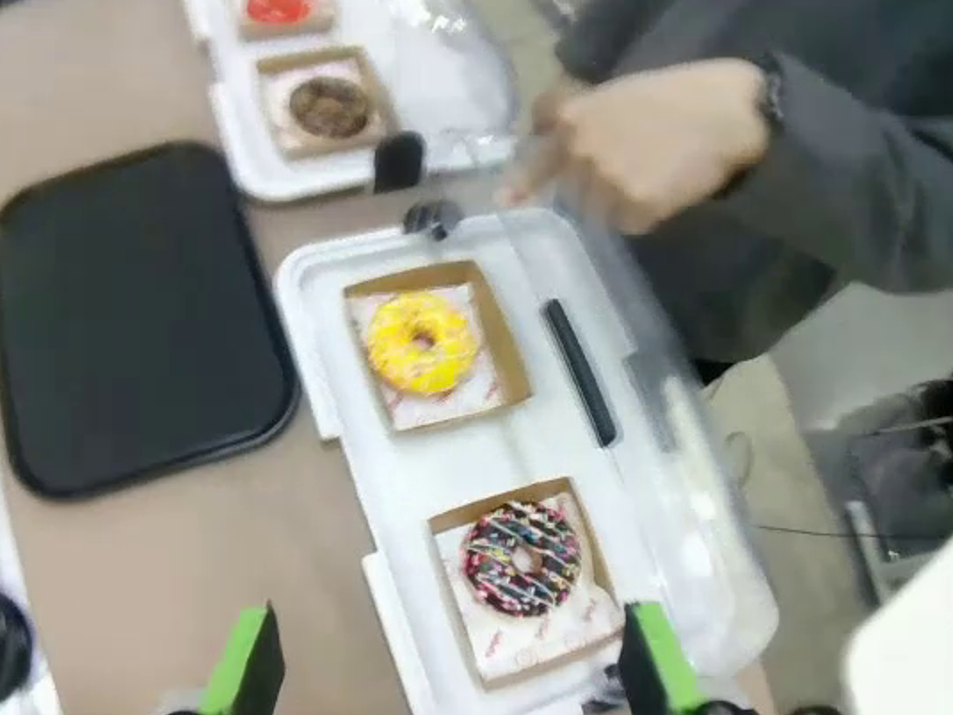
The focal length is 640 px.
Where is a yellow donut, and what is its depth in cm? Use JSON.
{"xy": [422, 347], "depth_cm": 53.7}
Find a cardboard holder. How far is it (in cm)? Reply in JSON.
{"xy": [454, 273], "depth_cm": 57.5}
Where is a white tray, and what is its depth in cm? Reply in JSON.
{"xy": [411, 475], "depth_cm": 52.4}
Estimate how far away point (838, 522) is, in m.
1.486
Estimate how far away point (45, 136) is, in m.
0.579
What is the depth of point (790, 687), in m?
1.327
